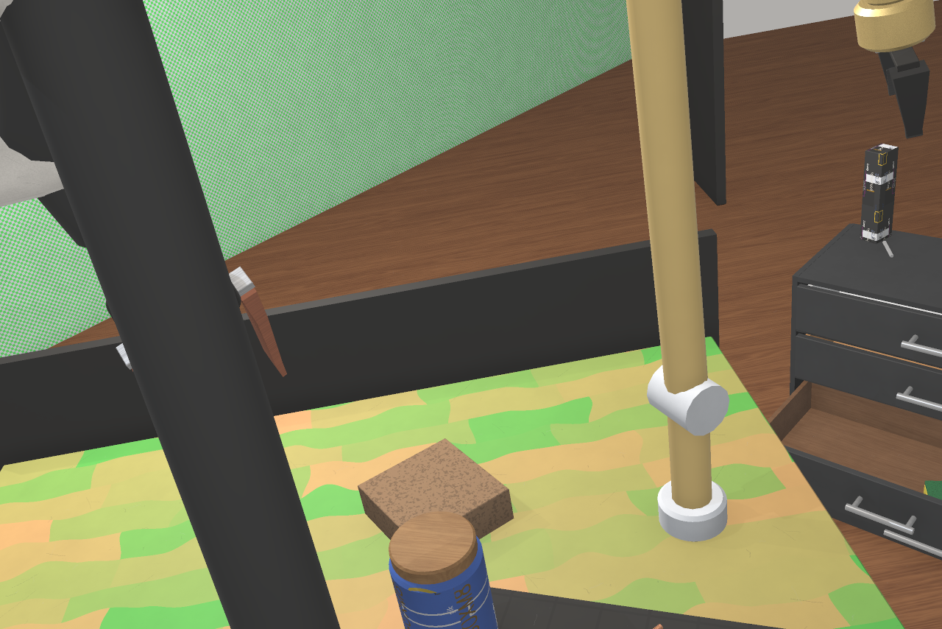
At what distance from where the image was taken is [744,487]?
1.002 m

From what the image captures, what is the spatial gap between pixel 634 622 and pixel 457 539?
0.678 feet

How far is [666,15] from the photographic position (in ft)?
2.257

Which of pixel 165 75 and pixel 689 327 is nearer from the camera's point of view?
pixel 165 75

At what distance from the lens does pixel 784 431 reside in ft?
5.511

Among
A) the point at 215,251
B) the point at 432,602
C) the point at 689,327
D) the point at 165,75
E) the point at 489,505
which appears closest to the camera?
the point at 165,75

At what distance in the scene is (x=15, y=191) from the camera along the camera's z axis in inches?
18.33

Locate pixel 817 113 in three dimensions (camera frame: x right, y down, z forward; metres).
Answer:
(1.454, -0.843, 3.783)

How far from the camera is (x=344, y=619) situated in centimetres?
92.5

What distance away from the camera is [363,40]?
3611mm

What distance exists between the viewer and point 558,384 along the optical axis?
4.042ft

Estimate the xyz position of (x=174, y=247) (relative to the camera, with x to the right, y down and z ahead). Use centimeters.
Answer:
(-11.2, -2.5, 34.1)

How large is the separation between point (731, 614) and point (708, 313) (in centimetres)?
50.3

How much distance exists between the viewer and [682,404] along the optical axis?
861 millimetres

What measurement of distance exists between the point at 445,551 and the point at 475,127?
358.0cm

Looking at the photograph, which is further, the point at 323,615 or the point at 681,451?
the point at 681,451

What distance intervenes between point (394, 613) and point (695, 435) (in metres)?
0.353
